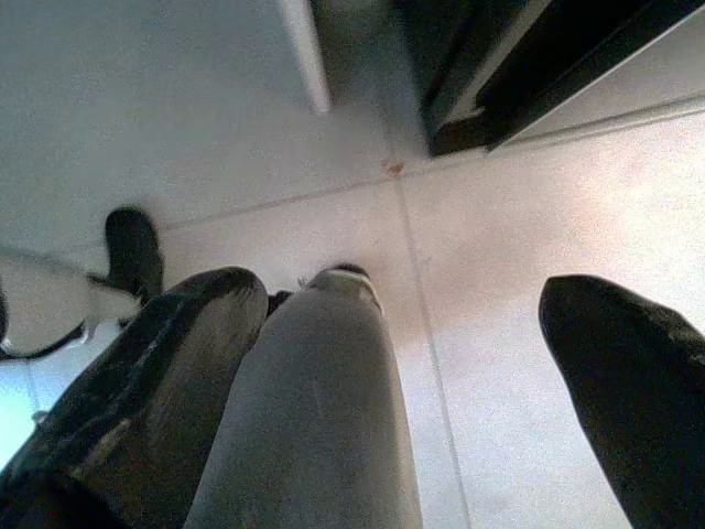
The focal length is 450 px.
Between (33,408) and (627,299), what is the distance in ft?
2.482

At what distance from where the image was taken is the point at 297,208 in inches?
23.44

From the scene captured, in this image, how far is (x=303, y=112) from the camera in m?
0.583

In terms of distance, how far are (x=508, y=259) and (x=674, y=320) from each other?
541mm

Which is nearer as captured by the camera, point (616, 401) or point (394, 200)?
point (616, 401)

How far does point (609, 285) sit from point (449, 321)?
518mm

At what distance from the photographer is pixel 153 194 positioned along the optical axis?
59.3 cm

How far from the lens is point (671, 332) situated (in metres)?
0.069

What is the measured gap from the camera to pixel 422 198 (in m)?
0.590

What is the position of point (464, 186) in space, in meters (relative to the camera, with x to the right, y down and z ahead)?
(0.146, -0.096, 0.585)

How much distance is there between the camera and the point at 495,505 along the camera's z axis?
0.595 m

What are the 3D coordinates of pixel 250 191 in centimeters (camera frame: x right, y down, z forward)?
(-13.6, -9.1, 59.3)

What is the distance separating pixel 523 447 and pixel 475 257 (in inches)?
10.48

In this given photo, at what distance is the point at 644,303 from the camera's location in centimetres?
7.7

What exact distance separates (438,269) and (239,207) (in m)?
0.277

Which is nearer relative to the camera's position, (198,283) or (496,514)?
(198,283)

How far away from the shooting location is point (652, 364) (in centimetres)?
6.8

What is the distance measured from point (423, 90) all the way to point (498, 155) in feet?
0.437

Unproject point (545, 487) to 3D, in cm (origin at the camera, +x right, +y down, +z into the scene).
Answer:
(25.9, 30.5, 59.5)

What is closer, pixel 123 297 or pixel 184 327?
pixel 184 327

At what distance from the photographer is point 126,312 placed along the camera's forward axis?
51.7 cm
